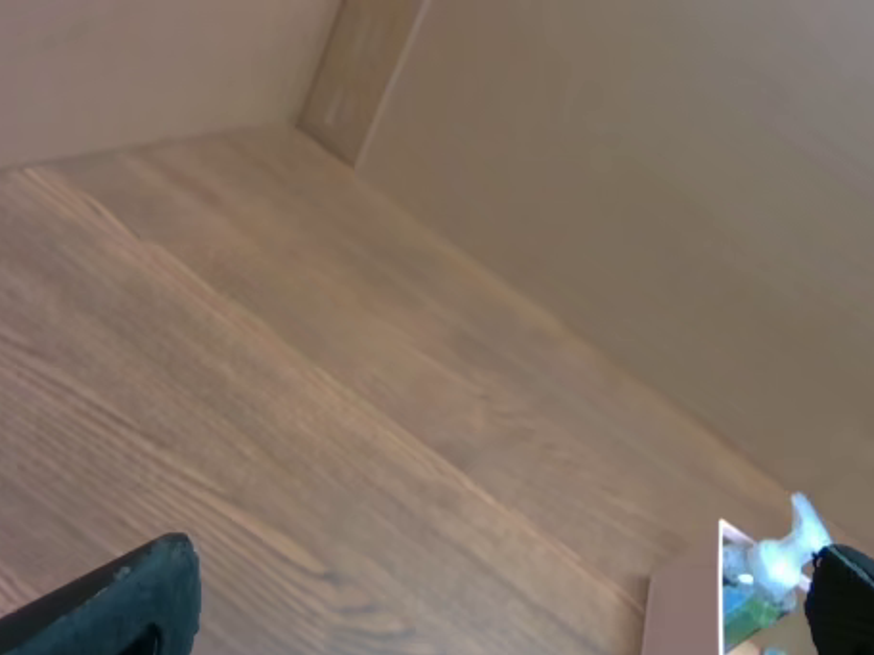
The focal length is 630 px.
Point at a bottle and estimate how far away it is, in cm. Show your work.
Location: (761, 567)
Endpoints: (746, 546), (790, 608)
Apparent span = sqrt((790 - 746)^2 + (608 - 546)^2) = 76 px
Physical span: about 6.3 cm
Distance from the camera = focal length * physical span / apparent span = 630 * 6.3 / 76 = 52.2 cm
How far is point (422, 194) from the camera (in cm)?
88.9
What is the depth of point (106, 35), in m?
0.559
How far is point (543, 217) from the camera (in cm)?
84.3
